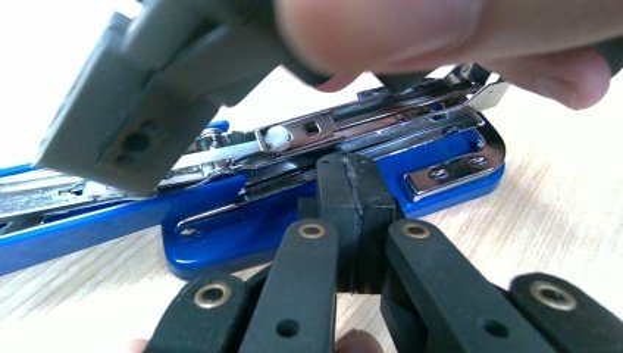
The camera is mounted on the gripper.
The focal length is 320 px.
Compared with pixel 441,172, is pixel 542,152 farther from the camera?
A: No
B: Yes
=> B
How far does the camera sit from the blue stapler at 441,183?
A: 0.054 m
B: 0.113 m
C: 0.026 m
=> B
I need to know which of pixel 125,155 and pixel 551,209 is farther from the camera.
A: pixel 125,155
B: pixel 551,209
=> B
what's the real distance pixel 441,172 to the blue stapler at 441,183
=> 0.004 m
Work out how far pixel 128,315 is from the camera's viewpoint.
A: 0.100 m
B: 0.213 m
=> A
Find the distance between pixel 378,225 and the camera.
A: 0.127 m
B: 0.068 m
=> B
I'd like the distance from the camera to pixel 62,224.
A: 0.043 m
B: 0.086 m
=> B
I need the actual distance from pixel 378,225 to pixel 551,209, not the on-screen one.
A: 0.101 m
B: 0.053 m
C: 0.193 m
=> A
